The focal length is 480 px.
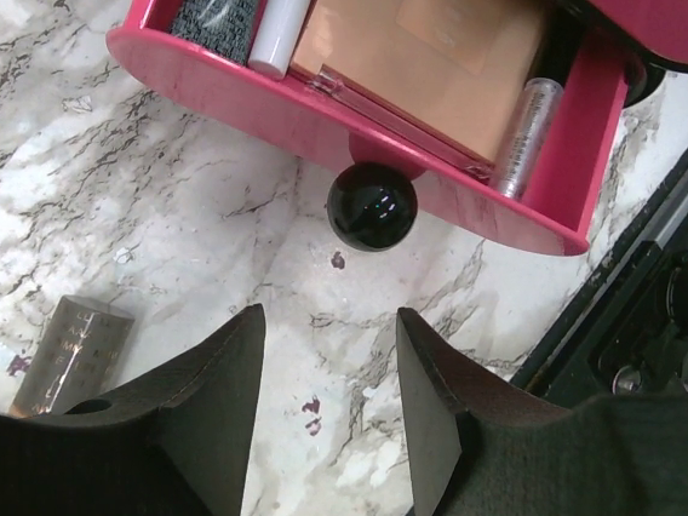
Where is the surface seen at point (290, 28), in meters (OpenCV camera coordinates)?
(-0.017, -0.074, 0.153)

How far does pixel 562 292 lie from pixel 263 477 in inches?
8.84

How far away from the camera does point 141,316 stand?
222mm

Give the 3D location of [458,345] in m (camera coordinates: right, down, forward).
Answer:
(0.070, 0.054, 0.290)

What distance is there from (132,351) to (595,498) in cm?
22.2

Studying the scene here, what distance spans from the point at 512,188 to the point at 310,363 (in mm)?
138

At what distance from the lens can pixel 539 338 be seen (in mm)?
315

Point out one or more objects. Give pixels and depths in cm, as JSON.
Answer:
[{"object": "copper lipstick tube", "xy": [72, 350], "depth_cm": 18.6}, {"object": "copper-pink compact", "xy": [428, 51], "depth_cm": 17.7}]

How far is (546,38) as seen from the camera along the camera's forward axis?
0.19m

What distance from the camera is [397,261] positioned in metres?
0.27

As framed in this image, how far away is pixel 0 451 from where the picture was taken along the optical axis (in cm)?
4.3

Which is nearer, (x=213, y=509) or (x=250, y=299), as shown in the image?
(x=213, y=509)

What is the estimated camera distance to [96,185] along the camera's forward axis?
0.699 feet

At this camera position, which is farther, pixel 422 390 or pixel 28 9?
pixel 28 9

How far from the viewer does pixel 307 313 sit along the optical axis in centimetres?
25.2

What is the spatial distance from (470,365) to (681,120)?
14.97 inches

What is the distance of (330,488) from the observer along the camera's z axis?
0.26 m

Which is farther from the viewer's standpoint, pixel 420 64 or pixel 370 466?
pixel 370 466
